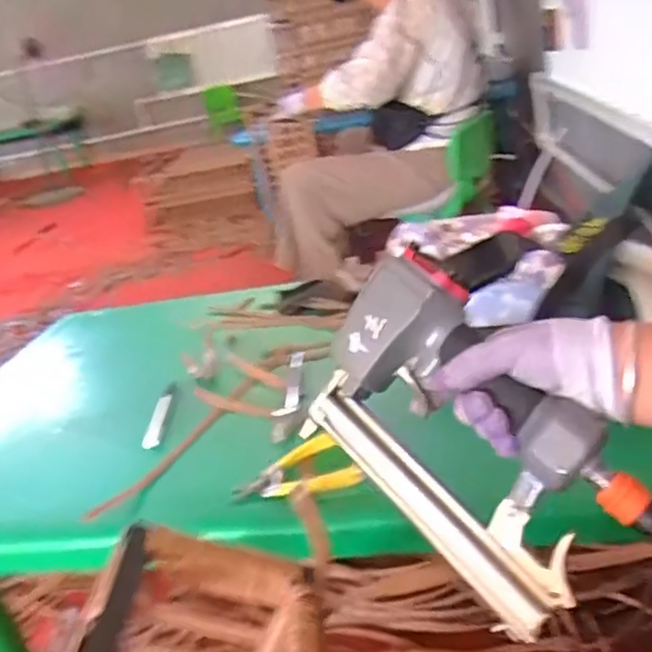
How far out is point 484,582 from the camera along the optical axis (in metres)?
0.428

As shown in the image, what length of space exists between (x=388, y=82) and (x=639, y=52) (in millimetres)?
593

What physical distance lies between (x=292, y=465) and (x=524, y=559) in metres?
0.289

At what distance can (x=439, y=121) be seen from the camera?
5.416 ft

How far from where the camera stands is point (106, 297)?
279.2 cm

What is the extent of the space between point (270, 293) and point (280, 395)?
0.304m

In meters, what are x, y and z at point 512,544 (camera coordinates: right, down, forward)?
(0.119, 0.137, 0.426)

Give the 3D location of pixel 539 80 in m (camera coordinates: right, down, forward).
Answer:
(0.575, -0.665, 1.723)

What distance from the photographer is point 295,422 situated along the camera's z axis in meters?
0.730

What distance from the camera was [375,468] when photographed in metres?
0.475

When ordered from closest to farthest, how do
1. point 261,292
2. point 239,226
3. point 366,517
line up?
point 366,517
point 261,292
point 239,226

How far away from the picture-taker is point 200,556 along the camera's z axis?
451 mm

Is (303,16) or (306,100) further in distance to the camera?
(303,16)

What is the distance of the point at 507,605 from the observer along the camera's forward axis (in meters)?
0.420

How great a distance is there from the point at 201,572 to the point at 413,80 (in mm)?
1399

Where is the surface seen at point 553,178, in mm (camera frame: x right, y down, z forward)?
(616, -400, 1742)

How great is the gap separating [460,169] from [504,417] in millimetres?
1369

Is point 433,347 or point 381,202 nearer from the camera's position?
point 433,347

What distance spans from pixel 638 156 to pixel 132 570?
1.101m

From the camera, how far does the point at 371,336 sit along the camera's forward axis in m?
0.479

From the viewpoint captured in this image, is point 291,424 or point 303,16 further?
point 303,16

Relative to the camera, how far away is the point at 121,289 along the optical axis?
2.768m

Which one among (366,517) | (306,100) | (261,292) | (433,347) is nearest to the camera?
(433,347)
